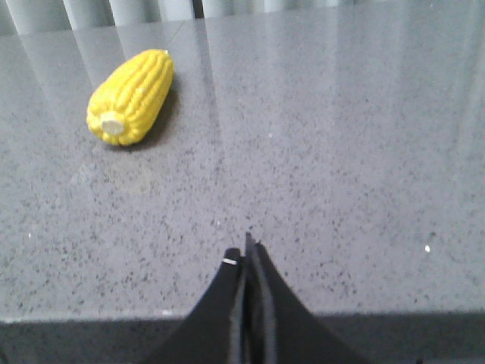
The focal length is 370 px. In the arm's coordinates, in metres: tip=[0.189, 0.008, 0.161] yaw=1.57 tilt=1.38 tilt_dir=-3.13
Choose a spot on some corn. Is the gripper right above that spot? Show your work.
Corn: at (125, 104)
Spot straight below the gripper: below the picture
Offset right in the picture: about -0.091 m
Offset up in the picture: about 0.187 m
Picture right, in the arm's axes = (cos(yaw), sin(yaw)) = (cos(1.57), sin(1.57)) = (0.001, 1.000)
Picture up, in the arm's axes = (-sin(yaw), cos(yaw)) = (-1.000, 0.001)
Move = offset right * picture right + offset up * picture up = -0.091 * (0.001, 1.000) + 0.187 * (-1.000, 0.001) = (-0.187, -0.091) m
Goal = tip + move = (0.189, 0.008) + (-0.187, -0.091) = (0.002, -0.083) m
Distance to move = sqrt((-0.187)^2 + (-0.091)^2) = 0.208 m
Lined up (within 0.02 m)? 0.208 >= 0.02, so no
